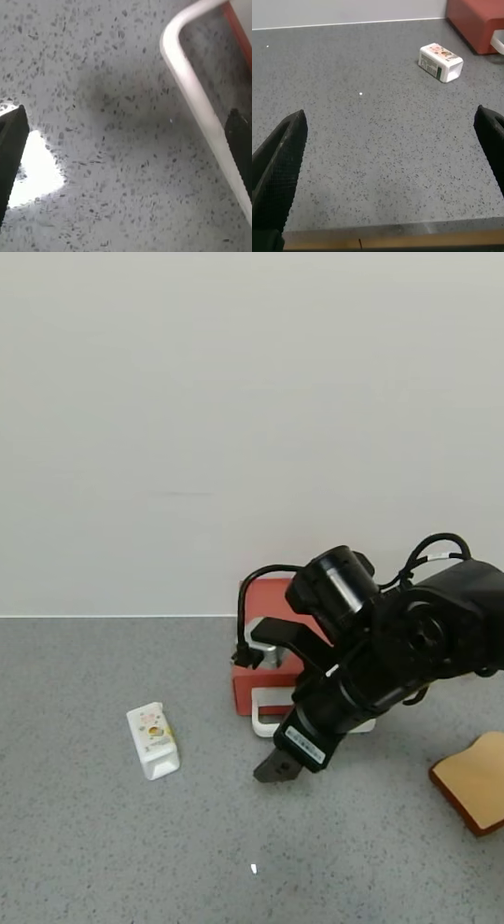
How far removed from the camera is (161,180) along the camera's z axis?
0.205 m

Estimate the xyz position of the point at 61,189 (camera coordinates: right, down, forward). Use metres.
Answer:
(-0.049, 0.047, 0.202)

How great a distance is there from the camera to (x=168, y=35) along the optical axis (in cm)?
15.0

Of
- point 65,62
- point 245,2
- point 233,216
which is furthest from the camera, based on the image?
point 233,216

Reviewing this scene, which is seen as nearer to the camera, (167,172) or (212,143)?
(212,143)

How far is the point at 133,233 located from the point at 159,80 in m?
0.116

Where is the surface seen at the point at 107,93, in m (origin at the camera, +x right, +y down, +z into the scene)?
(-0.014, -0.023, 0.195)

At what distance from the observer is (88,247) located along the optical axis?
0.209m

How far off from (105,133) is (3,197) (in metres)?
0.108

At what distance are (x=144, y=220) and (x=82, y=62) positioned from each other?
0.412ft

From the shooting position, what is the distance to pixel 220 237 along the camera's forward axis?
8.40 inches

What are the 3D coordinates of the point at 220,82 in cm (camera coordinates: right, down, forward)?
(6.6, -3.0, 19.8)

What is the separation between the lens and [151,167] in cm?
20.3

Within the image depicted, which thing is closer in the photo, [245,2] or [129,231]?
[245,2]

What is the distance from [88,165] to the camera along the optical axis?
0.201 m

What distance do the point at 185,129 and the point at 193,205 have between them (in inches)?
2.29

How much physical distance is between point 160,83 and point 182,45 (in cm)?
3.0

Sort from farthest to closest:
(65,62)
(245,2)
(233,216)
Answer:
(233,216) → (65,62) → (245,2)

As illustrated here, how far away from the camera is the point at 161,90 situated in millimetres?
197

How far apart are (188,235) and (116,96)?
0.389ft

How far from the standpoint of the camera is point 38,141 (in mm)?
197

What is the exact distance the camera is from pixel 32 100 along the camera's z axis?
0.193m

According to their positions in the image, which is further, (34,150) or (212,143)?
(34,150)
